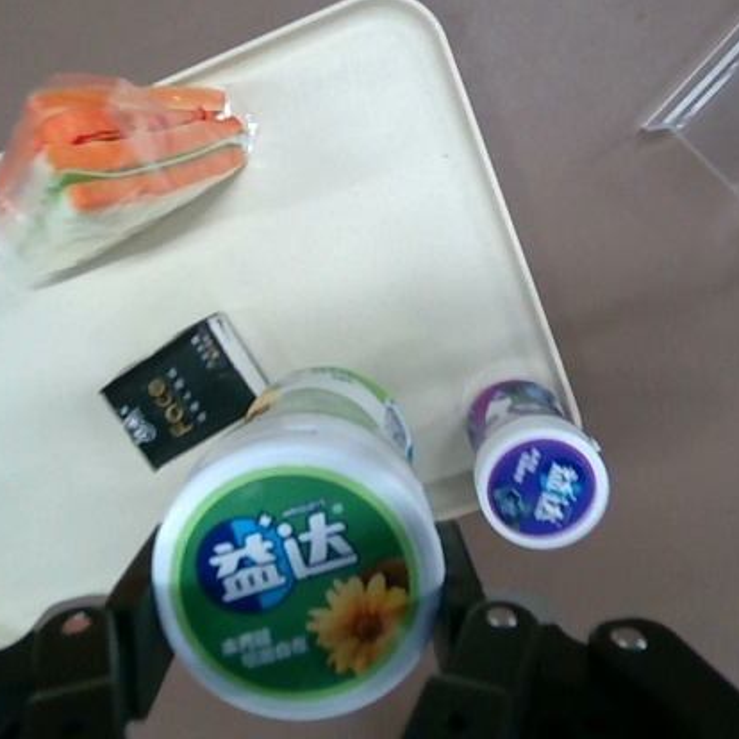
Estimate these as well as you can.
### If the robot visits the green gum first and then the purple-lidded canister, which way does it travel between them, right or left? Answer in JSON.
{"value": "right"}

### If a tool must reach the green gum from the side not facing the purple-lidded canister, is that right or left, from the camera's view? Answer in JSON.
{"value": "left"}

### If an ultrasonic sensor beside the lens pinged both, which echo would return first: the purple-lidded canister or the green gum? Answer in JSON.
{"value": "the green gum"}

